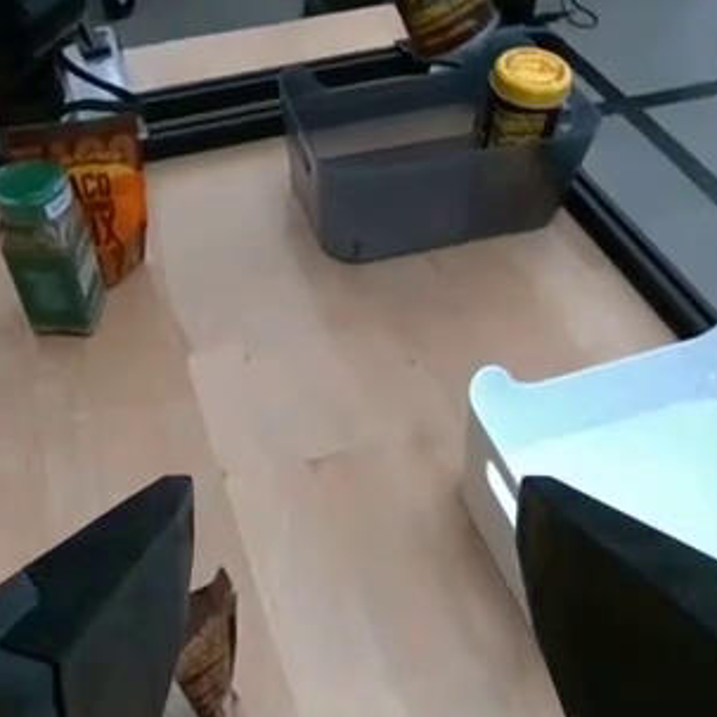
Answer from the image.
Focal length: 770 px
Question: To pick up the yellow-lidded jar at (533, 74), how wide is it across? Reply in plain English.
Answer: The physical width of the yellow-lidded jar at (533, 74) comes out to 0.044 m.

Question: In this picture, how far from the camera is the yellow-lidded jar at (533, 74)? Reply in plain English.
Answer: The photo places the yellow-lidded jar at (533, 74) at a depth of 0.478 m.

